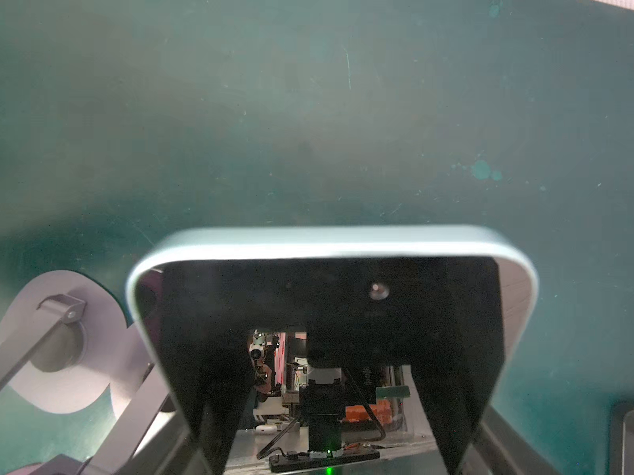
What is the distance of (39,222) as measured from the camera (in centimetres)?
19.8

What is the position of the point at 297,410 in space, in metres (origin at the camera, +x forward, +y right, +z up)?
(0.087, -0.006, -0.051)

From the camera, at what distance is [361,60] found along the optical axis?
0.601 ft

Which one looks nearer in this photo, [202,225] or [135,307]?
[135,307]

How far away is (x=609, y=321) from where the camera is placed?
0.165 meters

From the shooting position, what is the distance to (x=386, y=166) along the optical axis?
0.180m

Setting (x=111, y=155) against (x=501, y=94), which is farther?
(x=111, y=155)

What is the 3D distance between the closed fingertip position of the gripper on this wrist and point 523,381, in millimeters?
155

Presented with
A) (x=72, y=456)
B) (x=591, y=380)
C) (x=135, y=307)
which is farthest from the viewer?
(x=72, y=456)

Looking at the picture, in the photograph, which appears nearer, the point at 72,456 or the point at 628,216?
the point at 628,216

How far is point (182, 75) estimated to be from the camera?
0.193 meters

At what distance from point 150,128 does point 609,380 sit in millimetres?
348

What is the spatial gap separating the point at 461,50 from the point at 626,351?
22.0 cm

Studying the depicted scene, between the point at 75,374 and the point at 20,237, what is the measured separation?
0.095 m

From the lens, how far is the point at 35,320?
171 mm

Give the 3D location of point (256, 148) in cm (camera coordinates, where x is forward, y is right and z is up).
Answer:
(18.7, -4.1, 5.8)

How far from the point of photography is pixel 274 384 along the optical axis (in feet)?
0.282

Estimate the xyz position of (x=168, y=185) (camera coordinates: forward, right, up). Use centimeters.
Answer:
(19.2, -10.2, 3.4)

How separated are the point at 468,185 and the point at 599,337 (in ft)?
0.417

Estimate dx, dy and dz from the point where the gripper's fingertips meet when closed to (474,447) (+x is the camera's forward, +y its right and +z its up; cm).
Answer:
(-3.4, 3.1, 0.1)

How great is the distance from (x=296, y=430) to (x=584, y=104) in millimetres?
254

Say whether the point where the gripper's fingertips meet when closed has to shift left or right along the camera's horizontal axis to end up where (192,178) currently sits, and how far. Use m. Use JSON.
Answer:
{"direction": "left", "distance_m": 0.091}

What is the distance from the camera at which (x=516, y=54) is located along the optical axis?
0.175 metres

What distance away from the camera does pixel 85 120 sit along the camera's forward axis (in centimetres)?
19.8

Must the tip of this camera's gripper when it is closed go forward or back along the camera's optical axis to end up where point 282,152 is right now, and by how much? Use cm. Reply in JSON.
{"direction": "forward", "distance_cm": 9.0}

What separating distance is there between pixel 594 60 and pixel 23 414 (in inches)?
17.64

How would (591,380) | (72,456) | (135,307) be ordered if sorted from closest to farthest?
(135,307) < (591,380) < (72,456)
